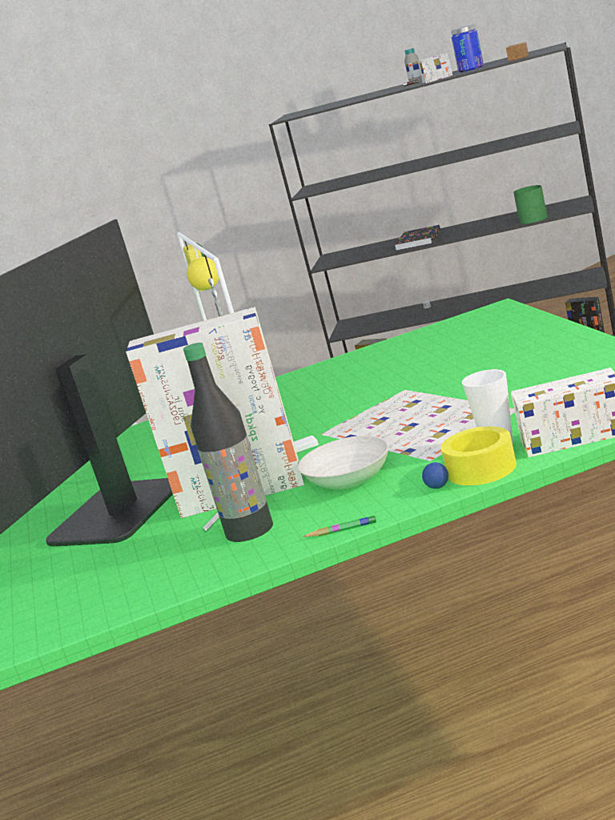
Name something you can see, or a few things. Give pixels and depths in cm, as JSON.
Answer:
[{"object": "bottle", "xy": [226, 455], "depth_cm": 156.9}, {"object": "ball", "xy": [202, 273], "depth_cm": 198.4}]

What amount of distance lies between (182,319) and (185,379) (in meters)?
2.399

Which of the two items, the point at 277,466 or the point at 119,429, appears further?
the point at 119,429

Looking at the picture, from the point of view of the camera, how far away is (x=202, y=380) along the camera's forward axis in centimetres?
155.4

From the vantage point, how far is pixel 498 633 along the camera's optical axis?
8.245 ft

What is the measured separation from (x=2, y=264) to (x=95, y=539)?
2.137 m

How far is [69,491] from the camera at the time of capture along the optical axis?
79.40 inches

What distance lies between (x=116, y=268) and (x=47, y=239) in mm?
1913

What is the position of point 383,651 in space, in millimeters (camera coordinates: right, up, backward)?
(182, -574, -2568)

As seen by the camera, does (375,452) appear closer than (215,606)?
No

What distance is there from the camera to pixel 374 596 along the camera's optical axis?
9.245ft

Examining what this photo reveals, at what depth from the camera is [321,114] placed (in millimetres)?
4265

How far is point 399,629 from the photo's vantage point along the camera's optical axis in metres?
2.639

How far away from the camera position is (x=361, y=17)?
4.307 meters

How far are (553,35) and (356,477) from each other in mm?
3850

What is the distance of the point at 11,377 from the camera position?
1638 mm

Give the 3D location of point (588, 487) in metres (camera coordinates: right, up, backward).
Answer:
(0.801, -0.221, -3.082)

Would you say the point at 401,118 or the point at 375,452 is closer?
the point at 375,452
